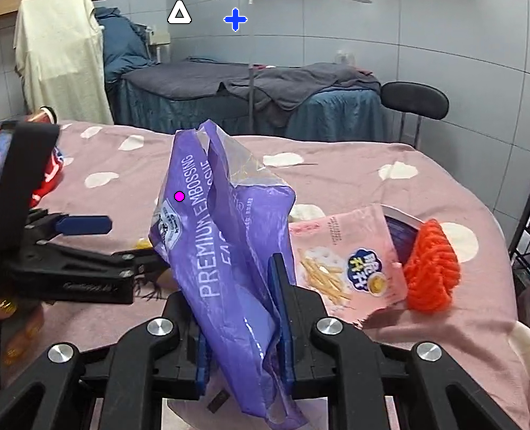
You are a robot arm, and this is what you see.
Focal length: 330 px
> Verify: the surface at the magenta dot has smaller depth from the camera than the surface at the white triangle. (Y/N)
Y
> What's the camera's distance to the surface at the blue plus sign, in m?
About 1.968 metres
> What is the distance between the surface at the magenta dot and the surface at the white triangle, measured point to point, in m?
About 3.035 metres
